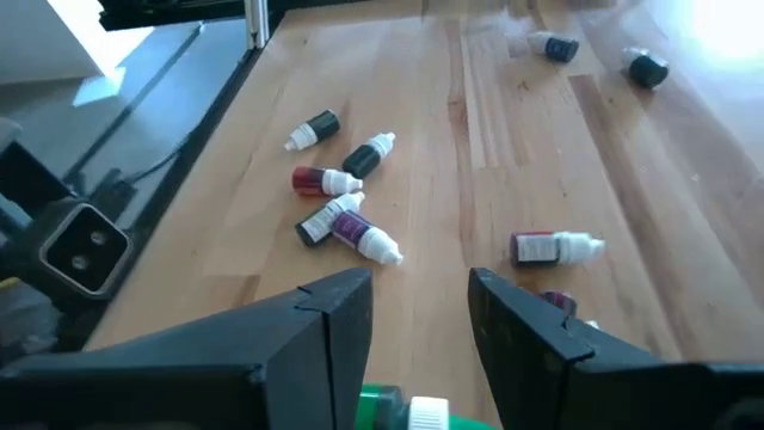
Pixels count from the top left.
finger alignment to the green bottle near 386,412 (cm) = left by 1.2, down by 6.8
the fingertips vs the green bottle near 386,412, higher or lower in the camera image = higher
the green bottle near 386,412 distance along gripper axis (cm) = 1.7
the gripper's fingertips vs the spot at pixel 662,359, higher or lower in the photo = higher
